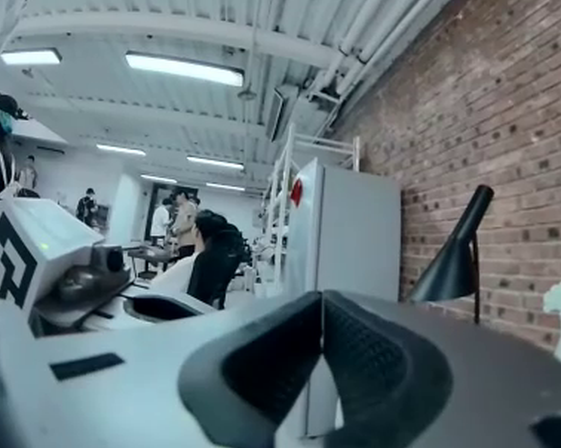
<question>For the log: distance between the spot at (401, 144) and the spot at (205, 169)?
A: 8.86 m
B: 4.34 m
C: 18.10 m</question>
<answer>B</answer>
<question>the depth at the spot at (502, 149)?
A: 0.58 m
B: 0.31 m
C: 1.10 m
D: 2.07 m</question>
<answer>A</answer>
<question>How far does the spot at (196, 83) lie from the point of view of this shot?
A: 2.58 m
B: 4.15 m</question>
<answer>A</answer>
